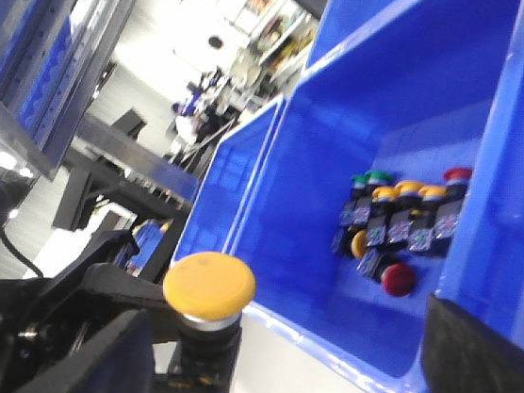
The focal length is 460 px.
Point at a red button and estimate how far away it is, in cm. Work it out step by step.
Location: (399, 278)
Endpoints: (387, 291), (410, 267)
Size in the image = √((410 - 387)² + (291 - 267)²) = 33 px
Physical size ≈ 3.7 cm
Depth = focal length · physical size / size in the image = 460 · 3.7 / 33 = 51.6 cm
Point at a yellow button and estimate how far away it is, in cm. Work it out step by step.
Location: (208, 286)
Endpoints: (166, 274), (253, 296)
Size in the image = √((253 - 166)² + (296 - 274)²) = 90 px
Physical size ≈ 3.8 cm
Depth = focal length · physical size / size in the image = 460 · 3.8 / 90 = 19.4 cm
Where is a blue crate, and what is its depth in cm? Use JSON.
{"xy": [447, 81], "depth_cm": 51.7}
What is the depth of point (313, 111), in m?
0.675
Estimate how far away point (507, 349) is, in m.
0.088
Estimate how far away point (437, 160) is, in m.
0.571
